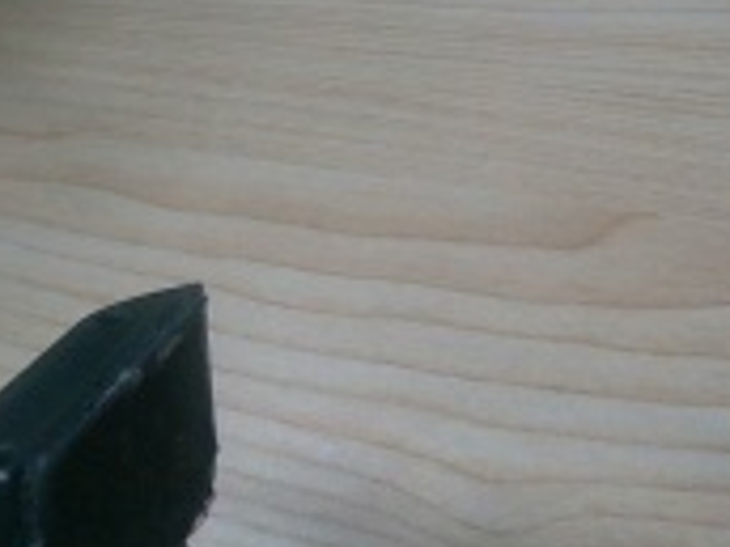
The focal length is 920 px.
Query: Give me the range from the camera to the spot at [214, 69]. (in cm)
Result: Roughly 23.7 cm
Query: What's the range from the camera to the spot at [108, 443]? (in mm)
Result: Roughly 76 mm
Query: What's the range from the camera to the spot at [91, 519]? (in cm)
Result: Roughly 7.4 cm
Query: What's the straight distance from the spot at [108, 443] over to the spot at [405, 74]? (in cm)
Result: Roughly 16.4 cm
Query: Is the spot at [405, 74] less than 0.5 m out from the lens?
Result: Yes
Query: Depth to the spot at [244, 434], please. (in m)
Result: Roughly 0.153 m
